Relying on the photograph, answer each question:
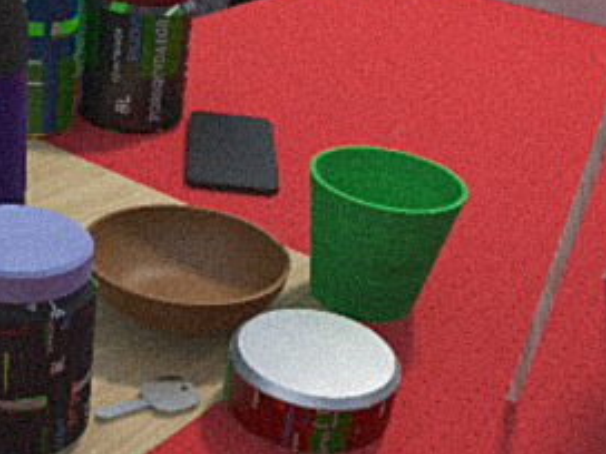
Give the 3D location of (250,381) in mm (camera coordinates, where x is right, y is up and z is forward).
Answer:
(-25, -72, 459)

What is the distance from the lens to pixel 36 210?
1.421 ft

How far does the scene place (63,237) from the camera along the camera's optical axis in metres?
0.41

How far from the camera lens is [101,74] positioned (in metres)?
0.77

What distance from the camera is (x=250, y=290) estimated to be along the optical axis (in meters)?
0.58

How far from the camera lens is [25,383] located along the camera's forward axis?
402mm

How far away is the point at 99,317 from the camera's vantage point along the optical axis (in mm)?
546

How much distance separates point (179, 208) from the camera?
60.3 centimetres

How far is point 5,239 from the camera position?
15.96 inches
